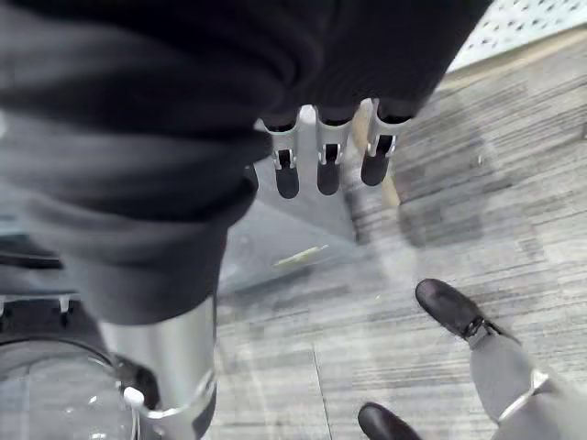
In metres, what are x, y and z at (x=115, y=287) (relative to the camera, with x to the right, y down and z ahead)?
(-0.038, 0.012, 0.067)

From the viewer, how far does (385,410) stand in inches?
23.01

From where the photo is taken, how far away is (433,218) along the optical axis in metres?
0.588

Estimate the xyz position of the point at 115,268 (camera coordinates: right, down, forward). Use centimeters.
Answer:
(-3.5, 0.7, 6.3)

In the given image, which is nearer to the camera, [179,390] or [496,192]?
[179,390]

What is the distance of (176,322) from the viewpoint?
0.261 ft

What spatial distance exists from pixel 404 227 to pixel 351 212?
0.376 feet

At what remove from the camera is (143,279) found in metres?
0.066

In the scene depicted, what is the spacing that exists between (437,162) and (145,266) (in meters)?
0.659

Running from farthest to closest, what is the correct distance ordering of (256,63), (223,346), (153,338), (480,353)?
(223,346) → (480,353) → (153,338) → (256,63)

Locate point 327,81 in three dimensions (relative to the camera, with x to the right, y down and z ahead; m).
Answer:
(0.012, -0.039, 0.074)

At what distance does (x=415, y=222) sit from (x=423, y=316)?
0.190 m

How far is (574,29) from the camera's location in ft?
1.603

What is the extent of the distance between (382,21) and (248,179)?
0.043 m

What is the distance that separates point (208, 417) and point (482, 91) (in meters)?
0.726

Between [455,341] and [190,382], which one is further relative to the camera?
[455,341]

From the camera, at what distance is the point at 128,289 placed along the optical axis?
6.8 cm

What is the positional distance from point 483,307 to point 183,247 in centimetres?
63.0

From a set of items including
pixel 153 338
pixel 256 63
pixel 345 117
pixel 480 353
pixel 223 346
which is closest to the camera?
pixel 256 63

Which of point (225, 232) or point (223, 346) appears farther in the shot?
point (223, 346)

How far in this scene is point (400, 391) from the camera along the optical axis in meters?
0.578

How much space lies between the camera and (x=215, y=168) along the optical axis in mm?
59

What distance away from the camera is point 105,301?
2.76 inches
